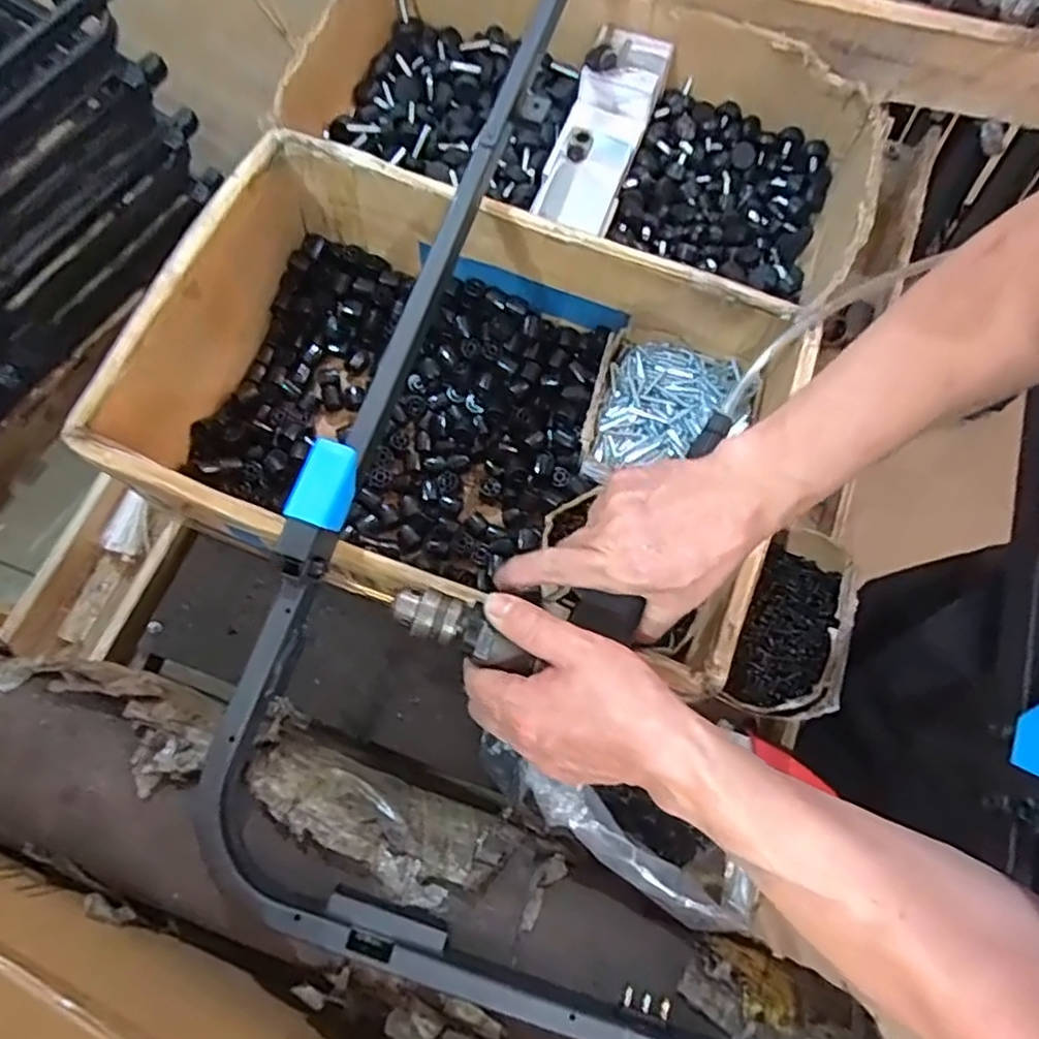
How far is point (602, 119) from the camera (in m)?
0.71
